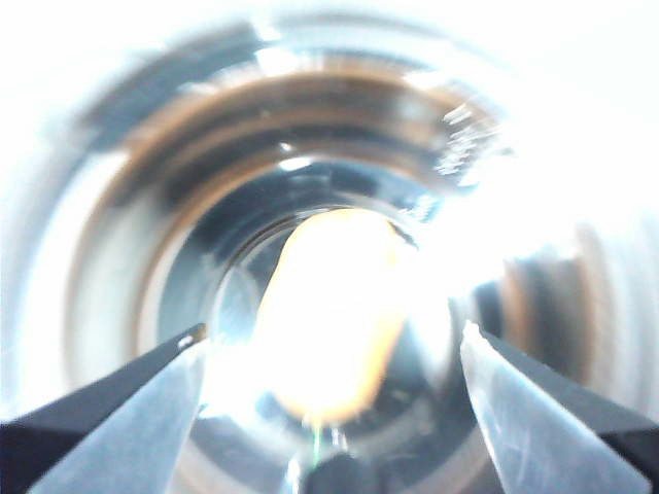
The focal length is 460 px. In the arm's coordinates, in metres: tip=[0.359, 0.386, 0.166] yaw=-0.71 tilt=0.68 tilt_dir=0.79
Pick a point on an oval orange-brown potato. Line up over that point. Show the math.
Oval orange-brown potato: at (328, 308)
Spot straight below the gripper: (328, 351)
Error right in the image ≈ 0.000 m
Error up in the image ≈ 0.017 m
Image right, in the arm's axes = (cos(yaw), sin(yaw)) = (cos(-0.71), sin(-0.71)) = (0.758, -0.652)
Image up, in the arm's axes = (-sin(yaw), cos(yaw)) = (0.652, 0.758)
Move = error right × image right + error up × image up = 0.000 × (0.758, -0.652) + 0.017 × (0.652, 0.758) = (0.011, 0.013) m
Goal = tip + move = (0.359, 0.386) + (0.011, 0.013) = (0.370, 0.399) m
Distance to move = √(0.011² + 0.013²) = 0.017 m
Already lined up (within 0.02 m)? 0.017 < 0.02, so yes
